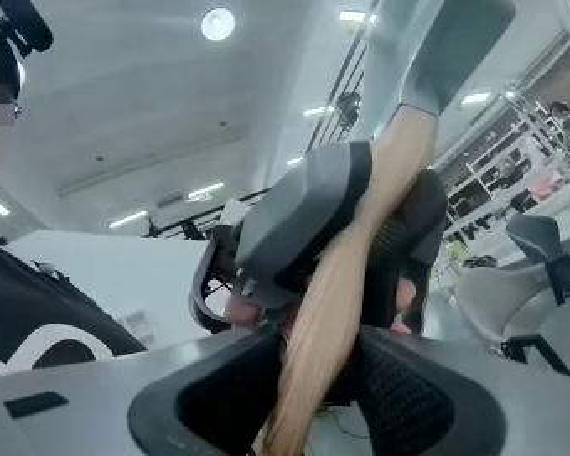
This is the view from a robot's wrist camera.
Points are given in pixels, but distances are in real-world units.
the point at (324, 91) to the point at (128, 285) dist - 4.74 m
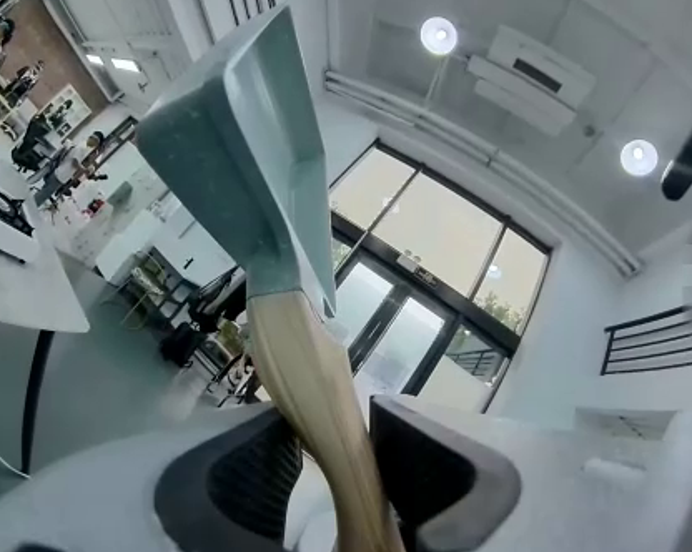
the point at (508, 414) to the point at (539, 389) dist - 0.45 m
